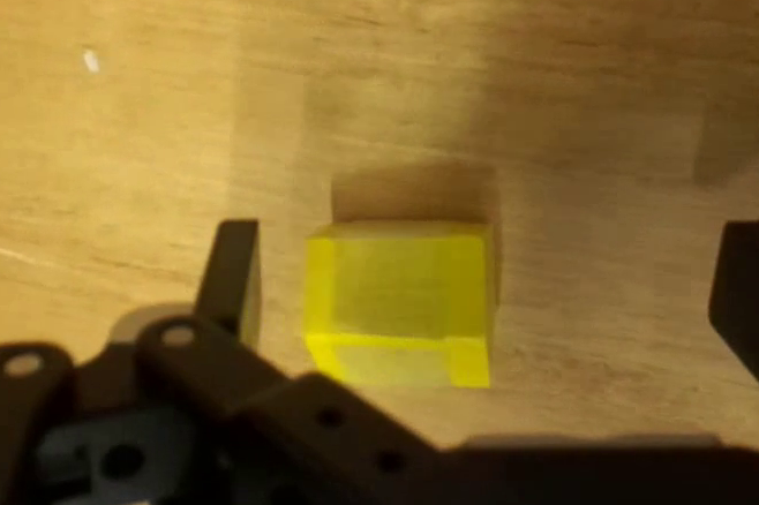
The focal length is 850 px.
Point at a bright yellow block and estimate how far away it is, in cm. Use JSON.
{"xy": [399, 276], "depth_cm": 18.8}
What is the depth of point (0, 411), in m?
0.10
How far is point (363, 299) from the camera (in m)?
0.19
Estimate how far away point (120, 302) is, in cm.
24.1
